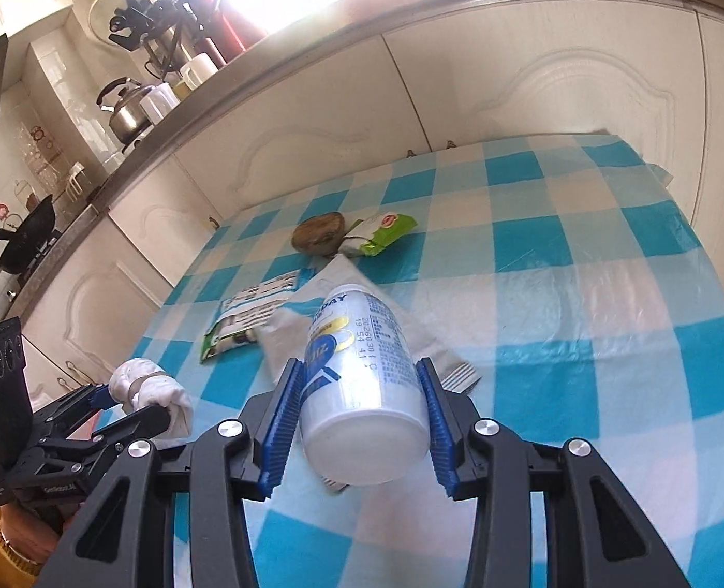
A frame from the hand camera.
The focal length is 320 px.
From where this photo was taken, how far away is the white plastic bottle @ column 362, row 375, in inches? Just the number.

3.7

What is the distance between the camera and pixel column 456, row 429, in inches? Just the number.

3.1

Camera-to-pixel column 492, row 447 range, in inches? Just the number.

2.7

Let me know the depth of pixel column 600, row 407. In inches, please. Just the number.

4.5

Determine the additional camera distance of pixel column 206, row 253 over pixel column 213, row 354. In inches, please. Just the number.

7.7

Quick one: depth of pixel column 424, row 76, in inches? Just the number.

11.4

